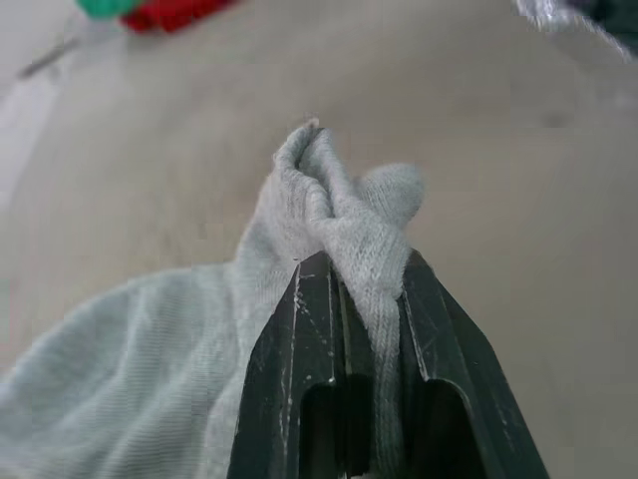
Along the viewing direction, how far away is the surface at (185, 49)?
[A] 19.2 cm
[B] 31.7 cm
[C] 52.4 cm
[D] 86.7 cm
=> B
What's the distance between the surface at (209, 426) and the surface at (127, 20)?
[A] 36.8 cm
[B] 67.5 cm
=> A
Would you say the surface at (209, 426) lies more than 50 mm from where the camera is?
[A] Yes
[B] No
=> A
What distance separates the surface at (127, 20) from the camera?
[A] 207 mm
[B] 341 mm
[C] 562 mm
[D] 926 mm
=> B
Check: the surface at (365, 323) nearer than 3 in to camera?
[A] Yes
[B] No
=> A
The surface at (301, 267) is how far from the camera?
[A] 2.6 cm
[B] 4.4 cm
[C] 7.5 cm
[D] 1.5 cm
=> C
